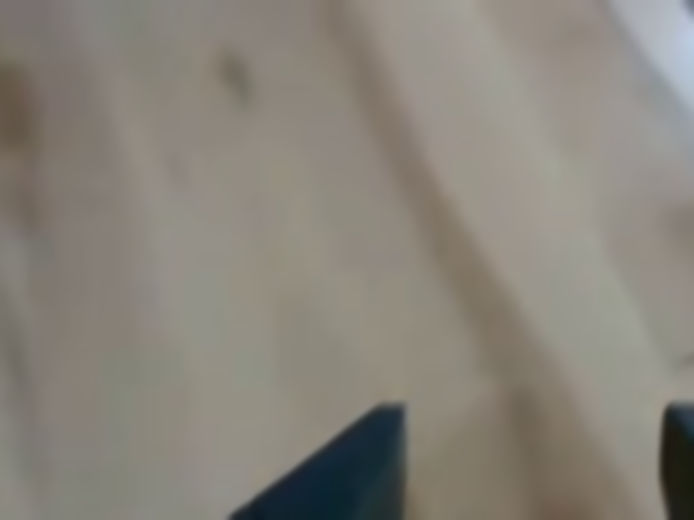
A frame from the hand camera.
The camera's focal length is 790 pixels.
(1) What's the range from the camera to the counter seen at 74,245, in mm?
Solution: 235
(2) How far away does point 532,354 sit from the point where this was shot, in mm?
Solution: 227
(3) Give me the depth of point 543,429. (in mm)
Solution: 216
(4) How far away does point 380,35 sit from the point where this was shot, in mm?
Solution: 280
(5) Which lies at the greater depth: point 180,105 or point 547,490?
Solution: point 180,105
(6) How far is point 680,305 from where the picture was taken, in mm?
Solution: 237
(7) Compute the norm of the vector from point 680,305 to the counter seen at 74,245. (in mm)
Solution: 182
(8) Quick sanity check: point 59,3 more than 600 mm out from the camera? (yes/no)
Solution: No.
